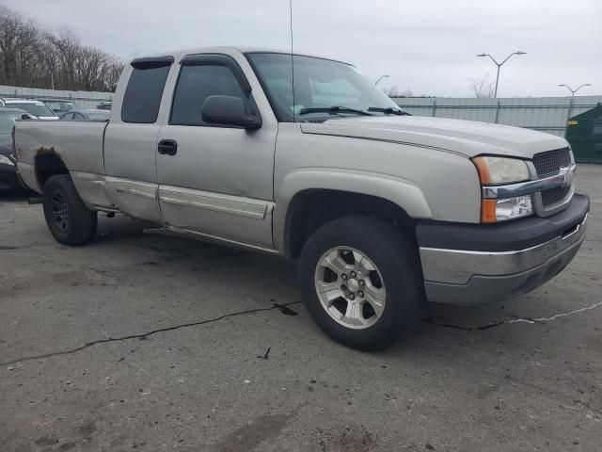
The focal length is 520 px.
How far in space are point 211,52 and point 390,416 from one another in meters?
3.05

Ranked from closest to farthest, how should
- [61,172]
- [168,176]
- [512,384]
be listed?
1. [512,384]
2. [168,176]
3. [61,172]

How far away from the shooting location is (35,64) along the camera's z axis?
6050 centimetres

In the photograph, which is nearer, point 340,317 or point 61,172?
point 340,317

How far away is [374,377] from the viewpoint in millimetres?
3057

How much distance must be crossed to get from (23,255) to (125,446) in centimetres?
381

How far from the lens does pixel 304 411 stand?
2707 mm

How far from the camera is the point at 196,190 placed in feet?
13.4

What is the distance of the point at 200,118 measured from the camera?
4125 millimetres

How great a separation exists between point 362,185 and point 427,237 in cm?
50

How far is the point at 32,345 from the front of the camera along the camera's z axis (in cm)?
338

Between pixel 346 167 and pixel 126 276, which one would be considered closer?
pixel 346 167

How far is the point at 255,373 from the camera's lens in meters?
3.08

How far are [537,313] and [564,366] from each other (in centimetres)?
92

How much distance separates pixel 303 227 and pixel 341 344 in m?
0.86

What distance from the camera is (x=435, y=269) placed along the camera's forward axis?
2.88 meters

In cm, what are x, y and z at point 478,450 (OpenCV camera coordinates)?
(82, 104, 241)

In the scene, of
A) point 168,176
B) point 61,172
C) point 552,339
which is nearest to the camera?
point 552,339

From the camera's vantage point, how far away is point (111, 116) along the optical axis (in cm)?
492

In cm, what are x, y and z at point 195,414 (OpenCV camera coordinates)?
(-54, 96, 265)

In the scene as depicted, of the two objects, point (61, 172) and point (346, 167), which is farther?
point (61, 172)

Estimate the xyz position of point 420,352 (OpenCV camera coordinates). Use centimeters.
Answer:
(78, 83, 339)

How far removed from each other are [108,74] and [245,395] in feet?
225
